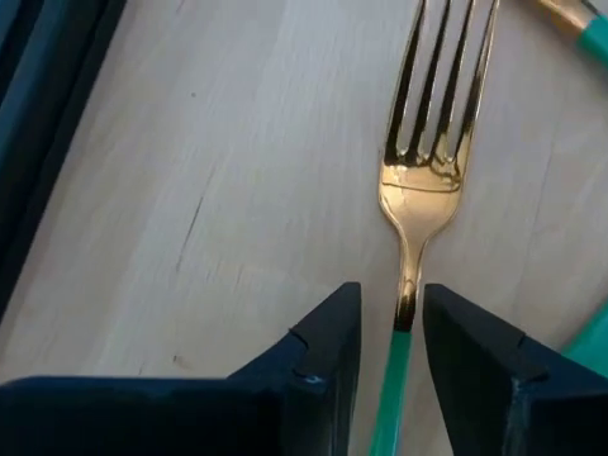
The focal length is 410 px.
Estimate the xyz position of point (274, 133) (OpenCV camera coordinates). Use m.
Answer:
(-0.009, -0.029, 0.126)

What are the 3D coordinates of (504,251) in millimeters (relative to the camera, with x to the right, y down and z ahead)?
(58, 7, 112)

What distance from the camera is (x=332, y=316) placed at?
83mm

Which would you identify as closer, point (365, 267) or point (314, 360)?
point (314, 360)

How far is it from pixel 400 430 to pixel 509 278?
5.2 centimetres

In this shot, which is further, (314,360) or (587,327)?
(587,327)

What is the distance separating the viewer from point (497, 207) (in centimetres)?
11.4

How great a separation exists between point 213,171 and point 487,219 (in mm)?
82

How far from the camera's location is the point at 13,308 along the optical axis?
0.128 m

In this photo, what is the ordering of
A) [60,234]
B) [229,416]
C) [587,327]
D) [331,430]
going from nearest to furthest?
[229,416] → [331,430] → [587,327] → [60,234]

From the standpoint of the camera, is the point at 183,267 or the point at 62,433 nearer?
the point at 62,433

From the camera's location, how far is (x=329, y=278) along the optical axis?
117 millimetres

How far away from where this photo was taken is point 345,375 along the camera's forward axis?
7.6 centimetres

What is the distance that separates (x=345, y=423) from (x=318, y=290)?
4.4 cm

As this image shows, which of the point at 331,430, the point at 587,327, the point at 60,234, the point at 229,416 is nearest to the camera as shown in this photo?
the point at 229,416

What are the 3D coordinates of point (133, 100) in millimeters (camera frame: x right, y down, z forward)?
(-53, -40, 134)

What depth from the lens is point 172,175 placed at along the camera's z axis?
5.06 inches

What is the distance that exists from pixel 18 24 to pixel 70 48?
0.042ft

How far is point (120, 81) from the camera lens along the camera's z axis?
0.135m

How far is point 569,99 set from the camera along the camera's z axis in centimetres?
11.8

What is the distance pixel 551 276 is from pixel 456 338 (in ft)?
0.186

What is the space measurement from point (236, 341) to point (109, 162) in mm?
67

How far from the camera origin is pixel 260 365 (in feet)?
0.212
